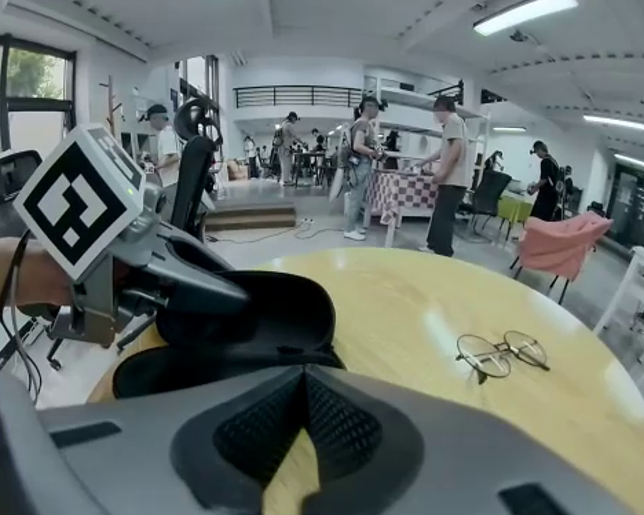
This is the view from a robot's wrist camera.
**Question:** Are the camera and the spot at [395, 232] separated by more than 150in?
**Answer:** No.

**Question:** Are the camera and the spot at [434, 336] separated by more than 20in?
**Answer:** No.

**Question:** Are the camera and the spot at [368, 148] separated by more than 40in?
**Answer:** Yes.

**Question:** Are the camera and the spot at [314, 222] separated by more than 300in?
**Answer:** No.

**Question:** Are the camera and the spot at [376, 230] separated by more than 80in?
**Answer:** Yes.

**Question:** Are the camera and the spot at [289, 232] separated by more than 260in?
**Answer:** No.

